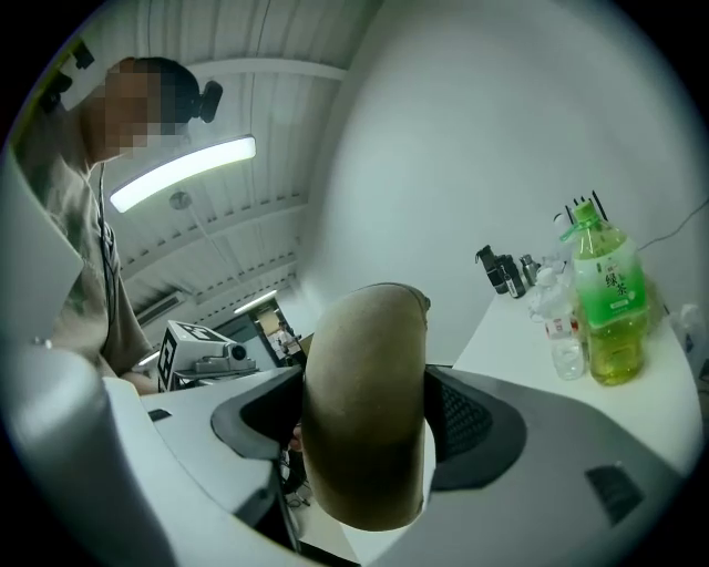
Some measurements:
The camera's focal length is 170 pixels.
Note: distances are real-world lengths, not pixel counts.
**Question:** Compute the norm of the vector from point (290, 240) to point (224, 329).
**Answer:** around 11 feet

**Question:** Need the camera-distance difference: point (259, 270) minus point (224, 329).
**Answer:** around -2 feet

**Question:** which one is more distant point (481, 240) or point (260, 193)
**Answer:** point (260, 193)

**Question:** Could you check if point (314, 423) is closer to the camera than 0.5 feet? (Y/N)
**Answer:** Y

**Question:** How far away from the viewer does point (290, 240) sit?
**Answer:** around 11 feet

